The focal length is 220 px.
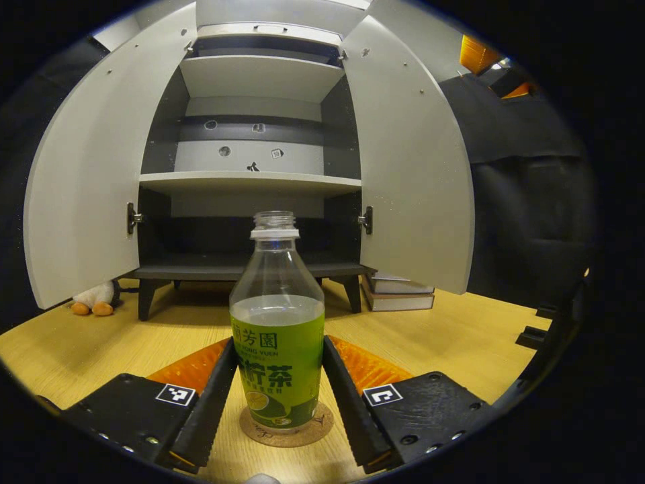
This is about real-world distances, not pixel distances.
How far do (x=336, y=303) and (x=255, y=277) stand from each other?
440mm

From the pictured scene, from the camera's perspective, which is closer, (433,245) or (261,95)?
(433,245)

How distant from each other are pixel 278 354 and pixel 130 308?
0.500 meters

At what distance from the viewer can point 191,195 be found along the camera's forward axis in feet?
1.591

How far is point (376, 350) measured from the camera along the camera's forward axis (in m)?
0.317

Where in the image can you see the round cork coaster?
[288, 437]

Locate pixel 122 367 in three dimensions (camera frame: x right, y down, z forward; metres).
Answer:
(-0.277, 0.215, 0.153)

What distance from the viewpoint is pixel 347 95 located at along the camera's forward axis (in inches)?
17.89

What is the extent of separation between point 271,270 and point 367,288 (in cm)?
47.2

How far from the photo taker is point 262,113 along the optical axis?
58.1 cm

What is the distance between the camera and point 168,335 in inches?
11.35

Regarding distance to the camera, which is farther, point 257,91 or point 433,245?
point 257,91

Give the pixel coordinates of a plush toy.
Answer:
(93, 298)

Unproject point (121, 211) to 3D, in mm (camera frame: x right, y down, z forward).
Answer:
(-305, -57, 219)

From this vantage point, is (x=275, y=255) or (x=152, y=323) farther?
(x=152, y=323)

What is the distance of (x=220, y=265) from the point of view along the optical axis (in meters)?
0.401

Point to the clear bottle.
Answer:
(277, 336)

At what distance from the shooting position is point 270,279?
0.110 m

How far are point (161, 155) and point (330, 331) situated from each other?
0.597 meters

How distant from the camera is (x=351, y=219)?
1.613 feet
